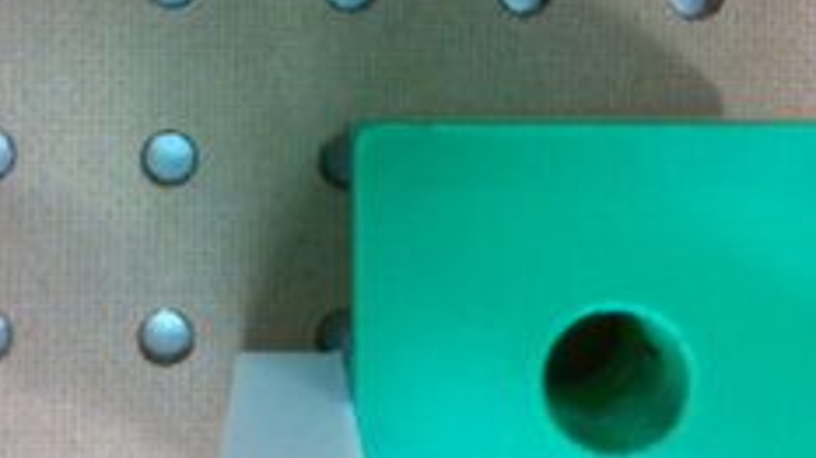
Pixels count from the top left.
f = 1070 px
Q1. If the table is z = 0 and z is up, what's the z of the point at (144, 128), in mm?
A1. 0

